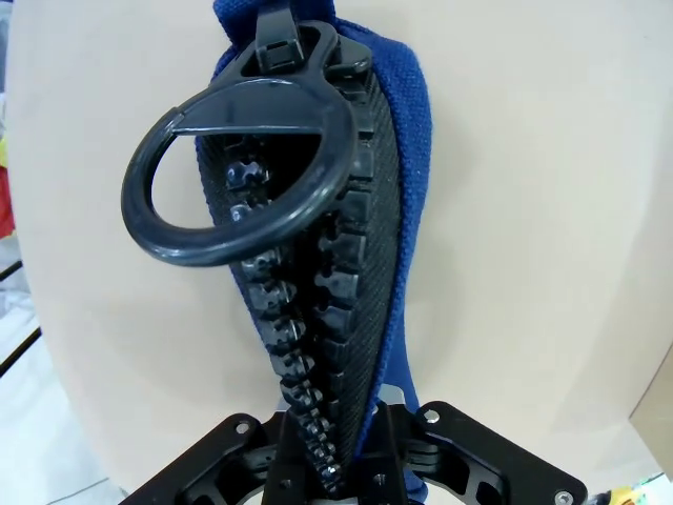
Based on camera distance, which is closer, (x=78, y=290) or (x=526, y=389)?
(x=78, y=290)

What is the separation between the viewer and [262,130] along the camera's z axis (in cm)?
6.8

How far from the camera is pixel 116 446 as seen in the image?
0.25m

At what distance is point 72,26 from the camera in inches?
5.11

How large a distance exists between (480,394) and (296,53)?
0.23 metres

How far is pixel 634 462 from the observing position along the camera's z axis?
296 mm

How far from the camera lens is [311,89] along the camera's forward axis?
6.7cm

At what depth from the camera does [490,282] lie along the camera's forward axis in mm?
192

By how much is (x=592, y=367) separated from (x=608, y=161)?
5.88 inches

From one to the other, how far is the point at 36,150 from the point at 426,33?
206 millimetres

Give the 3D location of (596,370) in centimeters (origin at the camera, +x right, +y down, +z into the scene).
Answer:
(19.0, 8.3, 22.6)

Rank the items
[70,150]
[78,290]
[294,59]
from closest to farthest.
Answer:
[294,59] < [70,150] < [78,290]

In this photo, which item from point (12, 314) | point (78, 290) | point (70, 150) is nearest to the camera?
point (70, 150)

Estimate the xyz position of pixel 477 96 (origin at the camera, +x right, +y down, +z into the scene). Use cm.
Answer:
(6.3, -7.3, 15.3)

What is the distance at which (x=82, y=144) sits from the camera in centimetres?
15.5

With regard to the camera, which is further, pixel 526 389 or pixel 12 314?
pixel 12 314

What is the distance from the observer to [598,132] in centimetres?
15.9

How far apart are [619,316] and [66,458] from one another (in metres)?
1.45

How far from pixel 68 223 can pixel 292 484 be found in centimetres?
18.1

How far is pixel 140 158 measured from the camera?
2.85 inches

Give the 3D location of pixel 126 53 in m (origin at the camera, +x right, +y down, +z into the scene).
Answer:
(-0.098, -0.095, 0.139)

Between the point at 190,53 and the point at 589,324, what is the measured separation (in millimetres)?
273

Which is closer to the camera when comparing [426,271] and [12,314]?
[426,271]
